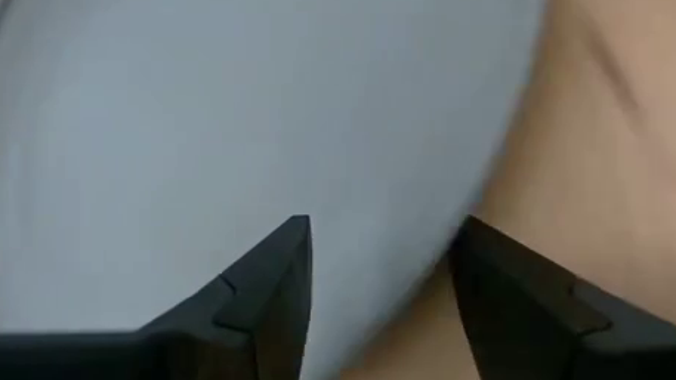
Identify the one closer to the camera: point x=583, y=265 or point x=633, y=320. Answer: point x=633, y=320
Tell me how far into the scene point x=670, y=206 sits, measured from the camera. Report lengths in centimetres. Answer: 7.9 cm
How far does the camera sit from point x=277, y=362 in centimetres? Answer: 7.3 cm
